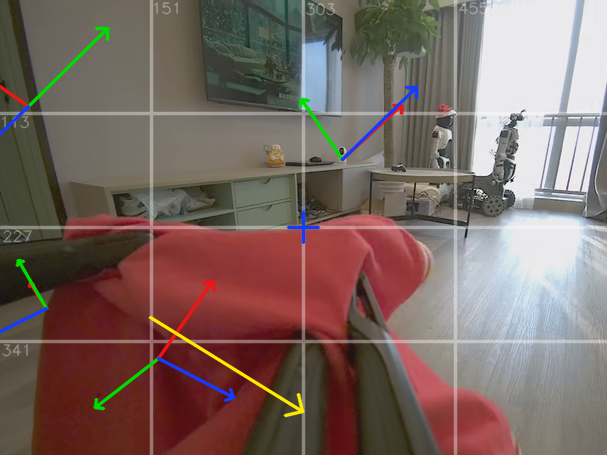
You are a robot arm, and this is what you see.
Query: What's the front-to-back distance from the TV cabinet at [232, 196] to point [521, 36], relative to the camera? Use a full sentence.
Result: The extra depth of point [521, 36] over the TV cabinet at [232, 196] is 4.1 feet.
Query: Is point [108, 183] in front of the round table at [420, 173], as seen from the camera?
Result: Yep
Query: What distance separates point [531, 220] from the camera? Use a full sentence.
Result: The distance from the camera to point [531, 220] is 8.6 feet.
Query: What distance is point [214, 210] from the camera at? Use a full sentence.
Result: The picture puts point [214, 210] at a depth of 5.5 feet.
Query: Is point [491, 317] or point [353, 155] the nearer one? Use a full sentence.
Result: Between point [491, 317] and point [353, 155], the one that comes first in depth is point [491, 317].
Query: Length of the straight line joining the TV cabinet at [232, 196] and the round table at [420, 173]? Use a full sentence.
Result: The real-world distance between the TV cabinet at [232, 196] and the round table at [420, 173] is approximately 4.4 feet.
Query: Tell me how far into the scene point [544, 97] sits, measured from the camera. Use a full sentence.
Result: The picture puts point [544, 97] at a depth of 9.7 feet.
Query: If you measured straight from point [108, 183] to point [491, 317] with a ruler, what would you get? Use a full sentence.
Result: The segment joining point [108, 183] and point [491, 317] has a length of 5.4 feet.
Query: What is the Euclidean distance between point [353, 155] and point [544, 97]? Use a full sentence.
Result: Between point [353, 155] and point [544, 97], the distance is 6.9 feet.
